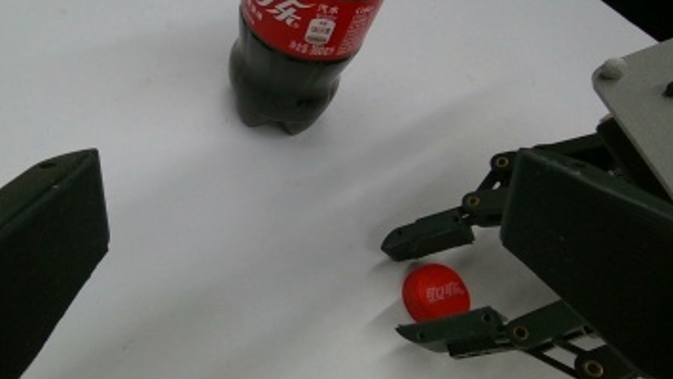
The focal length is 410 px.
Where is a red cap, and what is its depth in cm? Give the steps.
Location: (435, 287)
Endpoints: (402, 298), (463, 284)
Apparent size = sqrt((463 - 402)^2 + (298 - 284)^2) = 63 px
True size: about 3.1 cm
Depth = focal length * true size / apparent size = 410 * 3.1 / 63 = 20.2 cm
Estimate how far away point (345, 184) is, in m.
0.23
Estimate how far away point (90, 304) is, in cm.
17.2
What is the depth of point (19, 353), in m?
0.07
